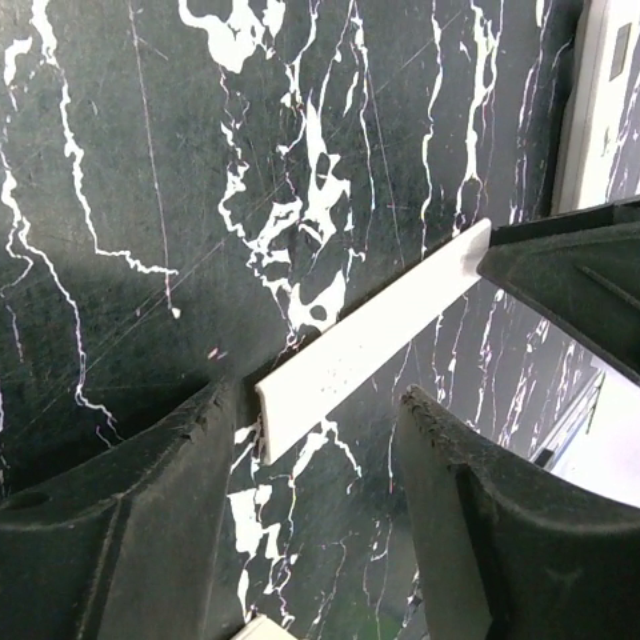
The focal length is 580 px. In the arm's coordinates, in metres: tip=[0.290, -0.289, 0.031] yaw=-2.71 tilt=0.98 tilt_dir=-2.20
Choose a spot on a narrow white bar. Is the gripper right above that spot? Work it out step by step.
Narrow white bar: pixel (314, 380)
Where the gripper would land: (257, 370)
Offset right in the image ≈ 0.021 m
Offset up in the image ≈ -0.013 m
Image right, in the arm's axes = (cos(yaw), sin(yaw)) = (cos(-2.71), sin(-2.71)) = (-0.908, -0.418)
Image up, in the arm's axes = (-sin(yaw), cos(yaw)) = (0.418, -0.908)
Move = offset right * image right + offset up * image up = 0.021 * (-0.908, -0.418) + (-0.013) * (0.418, -0.908) = (-0.025, 0.003) m
Goal = tip + move = (0.290, -0.289) + (-0.025, 0.003) = (0.265, -0.286) m
Length of the move = sqrt((-0.025)^2 + 0.003^2) = 0.025 m
Lined up (within 0.02 m)? 0.025 >= 0.02, so no
